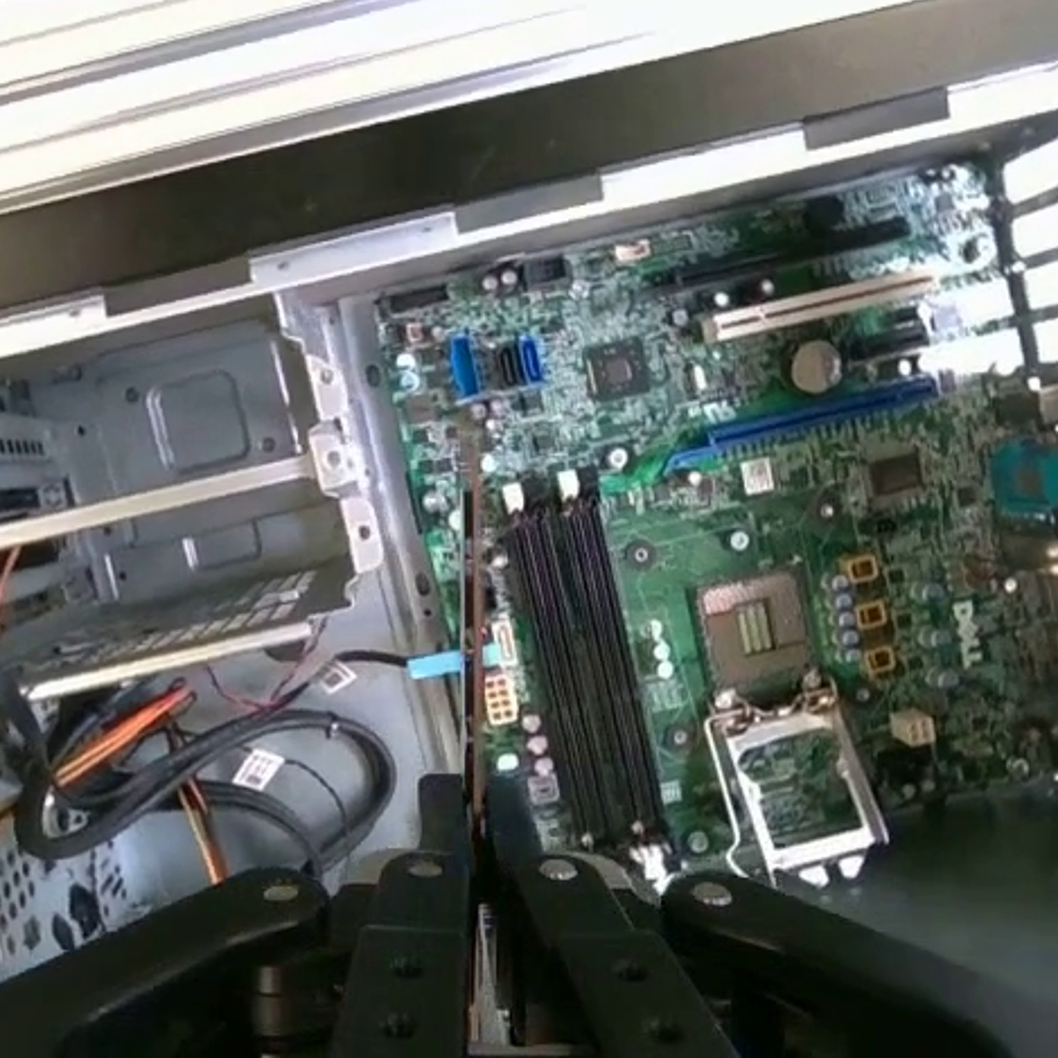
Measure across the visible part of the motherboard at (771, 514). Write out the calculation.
Actual size ≈ 25.3 cm
Edges: (705, 218), (851, 869)
Size in pixels = √((851 − 705)² + (869 − 218)²) = 667 px
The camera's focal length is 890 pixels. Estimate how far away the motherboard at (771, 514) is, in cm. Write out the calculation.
Depth = focal length × actual size ÷ size in pixels = 890 × 25.3 ÷ 667 = 33.8 cm
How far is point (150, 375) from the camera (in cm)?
35.3
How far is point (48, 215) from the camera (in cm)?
18.3
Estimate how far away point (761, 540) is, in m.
0.349
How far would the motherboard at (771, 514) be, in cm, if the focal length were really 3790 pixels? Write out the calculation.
Depth = focal length × actual size ÷ size in pixels = 3790 × 25.3 ÷ 667 = 143.8 cm
